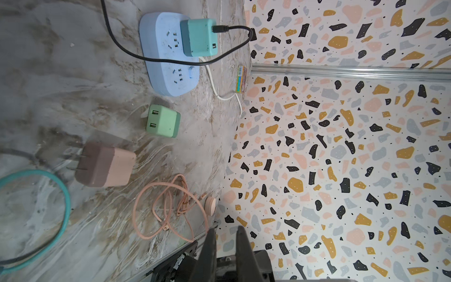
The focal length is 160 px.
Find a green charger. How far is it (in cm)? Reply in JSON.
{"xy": [163, 119], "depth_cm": 23.2}
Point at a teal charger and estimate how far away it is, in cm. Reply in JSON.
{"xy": [199, 39], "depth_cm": 21.8}
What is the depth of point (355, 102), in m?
0.678
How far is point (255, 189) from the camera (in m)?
0.711
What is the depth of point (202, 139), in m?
0.412
